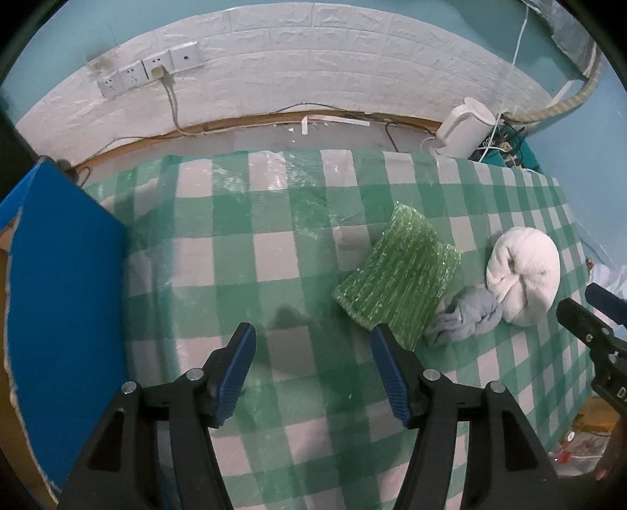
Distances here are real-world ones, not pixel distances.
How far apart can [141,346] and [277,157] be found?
180mm

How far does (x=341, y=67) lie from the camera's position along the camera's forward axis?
49.9 cm

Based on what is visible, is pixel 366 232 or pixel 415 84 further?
pixel 415 84

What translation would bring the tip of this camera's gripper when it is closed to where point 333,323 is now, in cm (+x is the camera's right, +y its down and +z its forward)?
(1.5, 0.7, 3.5)

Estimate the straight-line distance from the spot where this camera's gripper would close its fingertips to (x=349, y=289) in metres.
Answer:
0.04

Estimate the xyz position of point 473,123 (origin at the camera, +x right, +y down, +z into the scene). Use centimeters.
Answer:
(46.1, -40.1, 47.9)

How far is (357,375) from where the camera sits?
15.8 centimetres

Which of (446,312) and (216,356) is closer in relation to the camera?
(216,356)

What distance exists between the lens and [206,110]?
57.6cm

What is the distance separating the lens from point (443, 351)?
17.2cm

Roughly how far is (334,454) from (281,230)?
0.17 meters

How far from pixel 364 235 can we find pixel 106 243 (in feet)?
0.68

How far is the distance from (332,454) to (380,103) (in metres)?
0.86

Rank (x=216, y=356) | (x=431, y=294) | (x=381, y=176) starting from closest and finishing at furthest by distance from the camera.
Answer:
(x=216, y=356) < (x=431, y=294) < (x=381, y=176)

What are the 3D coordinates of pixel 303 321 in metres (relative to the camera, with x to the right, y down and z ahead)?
(-0.005, 0.039, 0.162)

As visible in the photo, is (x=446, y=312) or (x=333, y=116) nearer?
(x=446, y=312)

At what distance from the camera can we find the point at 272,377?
145mm

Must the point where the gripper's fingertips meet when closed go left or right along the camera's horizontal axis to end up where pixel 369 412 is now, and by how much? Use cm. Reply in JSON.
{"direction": "right", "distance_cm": 4.3}

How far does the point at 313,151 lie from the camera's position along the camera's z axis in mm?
181

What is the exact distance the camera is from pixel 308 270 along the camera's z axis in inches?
6.75

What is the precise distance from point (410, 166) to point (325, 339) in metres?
0.17

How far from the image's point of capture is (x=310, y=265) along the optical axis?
173 mm

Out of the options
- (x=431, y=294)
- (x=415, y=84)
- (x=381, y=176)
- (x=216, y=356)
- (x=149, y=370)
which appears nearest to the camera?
(x=216, y=356)

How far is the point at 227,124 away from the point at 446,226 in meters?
0.73

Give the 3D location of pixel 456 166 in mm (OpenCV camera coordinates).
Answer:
(150, -102, 202)

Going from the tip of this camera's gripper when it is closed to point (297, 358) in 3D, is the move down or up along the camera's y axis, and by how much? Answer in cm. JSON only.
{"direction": "down", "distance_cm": 2.9}

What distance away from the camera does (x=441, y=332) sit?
16.5 centimetres
